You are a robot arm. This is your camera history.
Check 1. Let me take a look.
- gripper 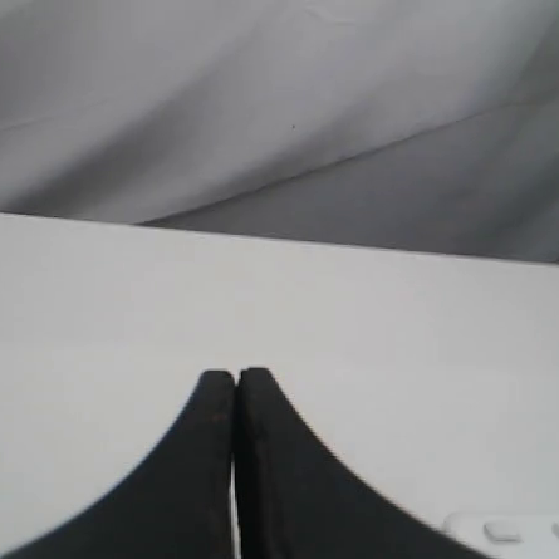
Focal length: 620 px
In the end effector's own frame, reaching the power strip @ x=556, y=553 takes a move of 161mm right, 169mm down and 143mm forward.
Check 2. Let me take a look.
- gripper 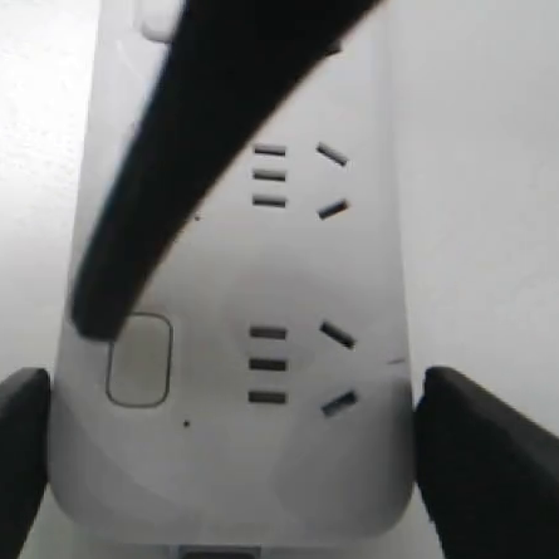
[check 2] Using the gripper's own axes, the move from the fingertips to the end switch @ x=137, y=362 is 19mm left, 17mm up and 0mm back.
